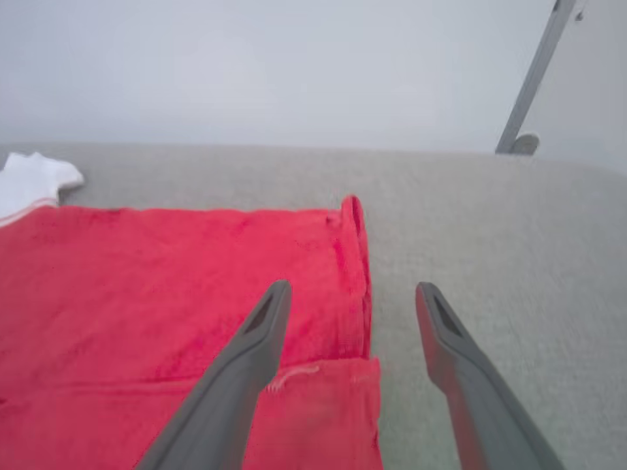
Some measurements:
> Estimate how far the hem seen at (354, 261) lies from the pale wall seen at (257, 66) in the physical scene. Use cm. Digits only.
35.1
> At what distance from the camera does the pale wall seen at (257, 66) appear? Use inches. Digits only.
18.0
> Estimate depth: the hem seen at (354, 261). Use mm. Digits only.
240
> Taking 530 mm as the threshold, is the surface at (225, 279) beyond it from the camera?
Nope
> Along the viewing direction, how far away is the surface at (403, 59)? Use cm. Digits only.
42.1
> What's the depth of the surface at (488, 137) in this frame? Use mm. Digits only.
491
